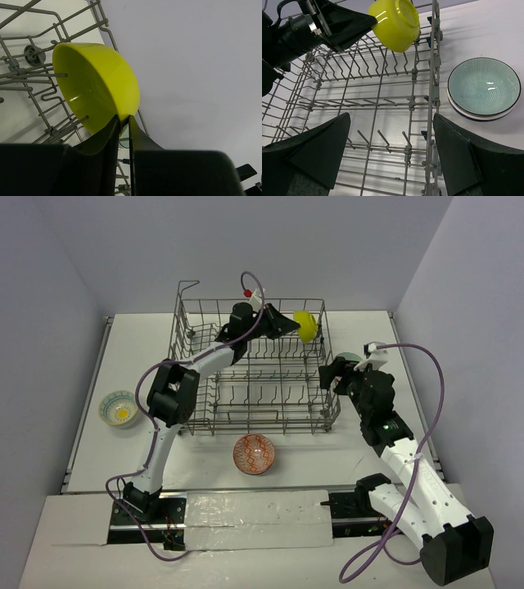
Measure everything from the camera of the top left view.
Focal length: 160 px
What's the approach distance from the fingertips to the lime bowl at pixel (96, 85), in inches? 2.4in
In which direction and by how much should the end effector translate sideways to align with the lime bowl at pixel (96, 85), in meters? 0.038m left
